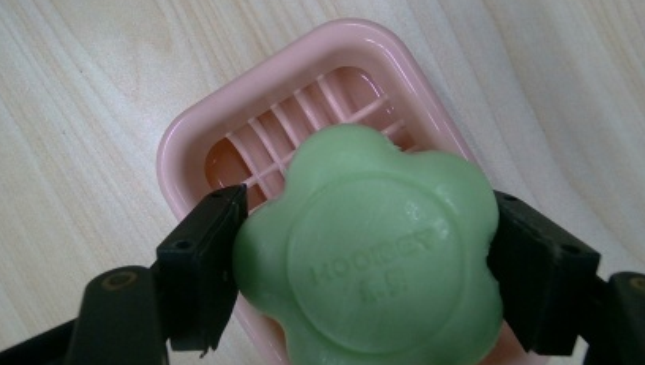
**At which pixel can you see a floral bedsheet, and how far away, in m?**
This photo doesn't show any floral bedsheet.

**hey which is further back, the surface at (335, 274) or the surface at (26, 291)**
The surface at (26, 291)

**Tell me the distance between the camera and the pink slatted soap dish located at (195, 150). In m, please.**
0.106 meters

**Locate the green flower-shaped soap and estimate the distance from the camera (m).**
(369, 229), 0.067 meters

